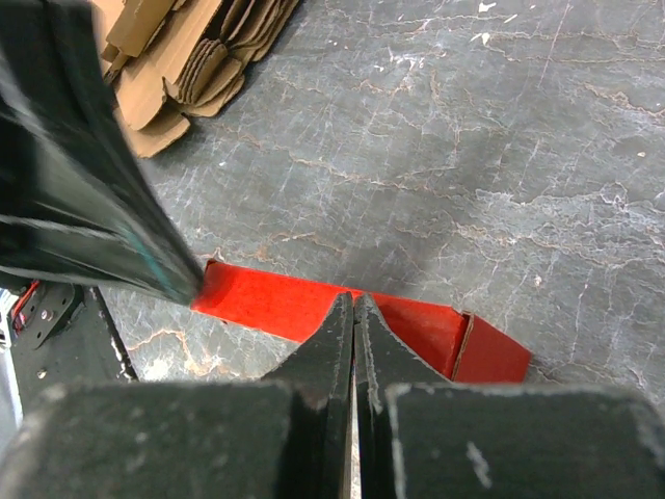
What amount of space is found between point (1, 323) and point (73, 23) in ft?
1.501

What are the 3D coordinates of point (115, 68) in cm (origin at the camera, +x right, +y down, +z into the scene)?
(-22.5, -18.9, 48.1)

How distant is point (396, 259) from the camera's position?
25.0 cm

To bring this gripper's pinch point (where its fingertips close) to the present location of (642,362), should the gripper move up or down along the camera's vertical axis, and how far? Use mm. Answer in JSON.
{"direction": "down", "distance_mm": 28}

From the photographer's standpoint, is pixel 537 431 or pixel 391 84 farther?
pixel 391 84

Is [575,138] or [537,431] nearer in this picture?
[537,431]

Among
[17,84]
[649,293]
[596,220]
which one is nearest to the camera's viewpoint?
[17,84]

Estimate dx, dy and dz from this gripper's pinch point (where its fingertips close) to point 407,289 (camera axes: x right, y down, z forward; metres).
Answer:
(0.033, 0.004, 0.090)

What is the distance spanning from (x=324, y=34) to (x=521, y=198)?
22.5 cm

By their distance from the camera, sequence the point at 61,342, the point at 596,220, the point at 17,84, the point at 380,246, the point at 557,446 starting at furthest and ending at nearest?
the point at 61,342
the point at 380,246
the point at 596,220
the point at 17,84
the point at 557,446

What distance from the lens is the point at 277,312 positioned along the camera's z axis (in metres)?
0.175

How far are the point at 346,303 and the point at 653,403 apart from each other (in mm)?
130

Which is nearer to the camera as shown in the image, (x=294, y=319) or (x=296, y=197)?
(x=294, y=319)

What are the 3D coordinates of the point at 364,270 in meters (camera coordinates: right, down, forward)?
(0.019, 0.012, 0.260)

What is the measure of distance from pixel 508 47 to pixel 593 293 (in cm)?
15.4

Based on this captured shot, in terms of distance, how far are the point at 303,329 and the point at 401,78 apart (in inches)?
7.96

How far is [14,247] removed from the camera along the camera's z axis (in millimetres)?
185

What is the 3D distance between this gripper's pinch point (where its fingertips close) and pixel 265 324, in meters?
0.044

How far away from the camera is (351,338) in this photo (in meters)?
0.106

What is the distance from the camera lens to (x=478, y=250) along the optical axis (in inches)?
8.85

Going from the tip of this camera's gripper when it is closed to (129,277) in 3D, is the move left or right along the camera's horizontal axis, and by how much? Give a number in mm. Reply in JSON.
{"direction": "left", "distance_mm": 92}

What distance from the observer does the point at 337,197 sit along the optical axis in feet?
0.956

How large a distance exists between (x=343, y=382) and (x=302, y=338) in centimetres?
8.6

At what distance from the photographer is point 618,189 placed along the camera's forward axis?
19.6 centimetres

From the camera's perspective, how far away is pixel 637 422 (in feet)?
0.102

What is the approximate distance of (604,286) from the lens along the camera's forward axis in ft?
0.612

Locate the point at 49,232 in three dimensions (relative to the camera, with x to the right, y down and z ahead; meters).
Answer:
(-0.112, -0.007, 0.185)
